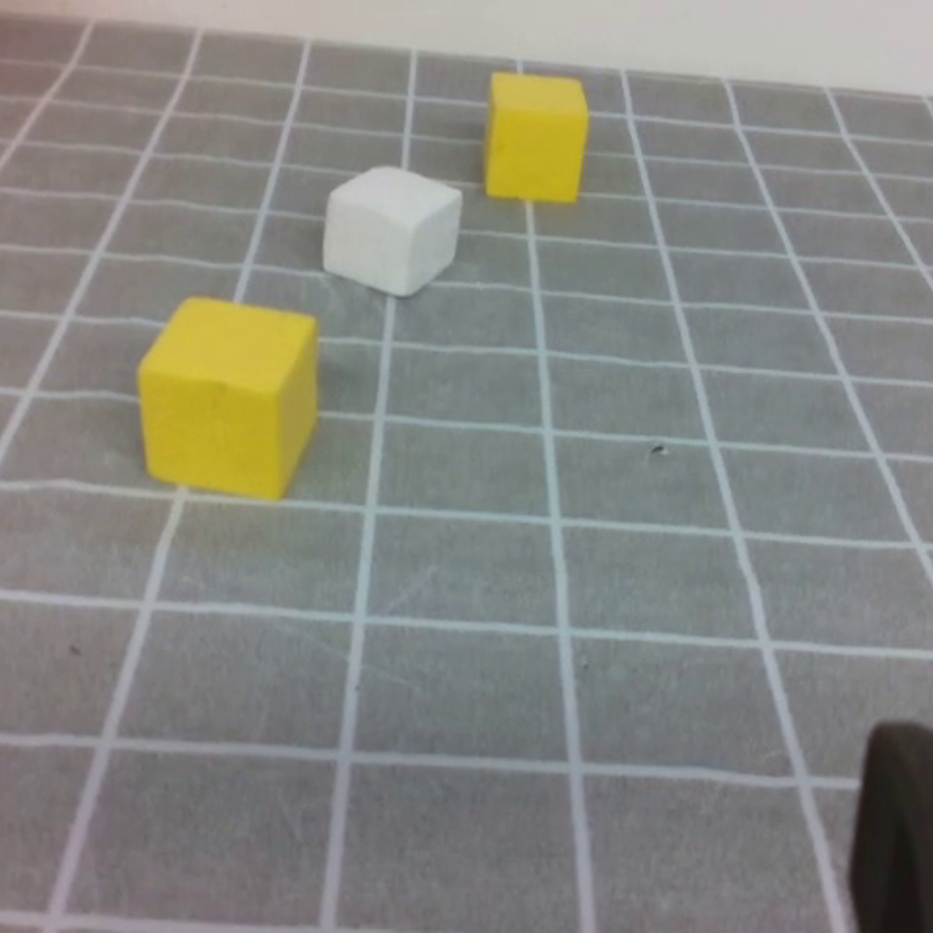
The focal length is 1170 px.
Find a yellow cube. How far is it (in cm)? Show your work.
Location: (230, 370)
Edge pixels: (212, 488), (241, 305)
Apparent size = sqrt((241 - 212)**2 + (488 - 305)**2) = 185 px
Actual size ~ 4.7 cm
Depth = focal length * actual size / apparent size = 1170 * 4.7 / 185 = 29.7 cm
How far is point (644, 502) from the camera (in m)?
0.318
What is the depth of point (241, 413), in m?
0.285
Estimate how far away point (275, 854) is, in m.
0.226
